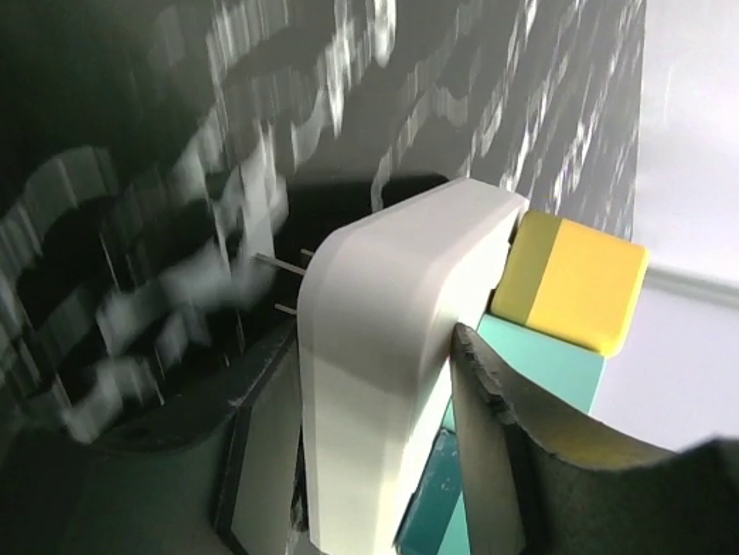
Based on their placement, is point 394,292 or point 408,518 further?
point 408,518

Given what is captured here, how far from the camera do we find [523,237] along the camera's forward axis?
19.3 cm

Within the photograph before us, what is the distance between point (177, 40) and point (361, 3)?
64 millimetres

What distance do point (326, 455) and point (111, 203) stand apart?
0.092 metres

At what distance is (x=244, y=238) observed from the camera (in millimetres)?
136

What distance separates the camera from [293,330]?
0.450ft

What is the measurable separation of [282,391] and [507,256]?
107mm

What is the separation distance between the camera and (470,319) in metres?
0.166

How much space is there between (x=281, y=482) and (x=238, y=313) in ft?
0.148

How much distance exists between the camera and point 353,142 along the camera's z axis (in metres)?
0.165

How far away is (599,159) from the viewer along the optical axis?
48.8cm

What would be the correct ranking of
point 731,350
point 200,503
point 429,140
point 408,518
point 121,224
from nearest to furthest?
point 200,503
point 121,224
point 408,518
point 429,140
point 731,350

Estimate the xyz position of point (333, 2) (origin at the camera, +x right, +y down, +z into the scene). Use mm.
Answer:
(-9, -71, 141)

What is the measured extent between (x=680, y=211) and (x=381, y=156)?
0.748 metres

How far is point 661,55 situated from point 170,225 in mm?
583

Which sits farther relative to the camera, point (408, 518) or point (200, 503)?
point (408, 518)

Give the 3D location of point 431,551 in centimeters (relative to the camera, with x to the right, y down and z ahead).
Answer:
(2.0, 8.8, 17.7)

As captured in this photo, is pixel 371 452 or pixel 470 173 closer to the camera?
pixel 371 452

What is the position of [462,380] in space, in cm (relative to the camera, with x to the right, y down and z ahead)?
(2.2, 2.5, 13.2)

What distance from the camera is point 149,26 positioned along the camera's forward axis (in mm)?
101

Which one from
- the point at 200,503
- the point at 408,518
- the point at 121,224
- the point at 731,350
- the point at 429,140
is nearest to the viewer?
the point at 200,503

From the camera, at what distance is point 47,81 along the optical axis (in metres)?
0.089

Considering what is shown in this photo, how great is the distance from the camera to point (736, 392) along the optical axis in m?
0.860
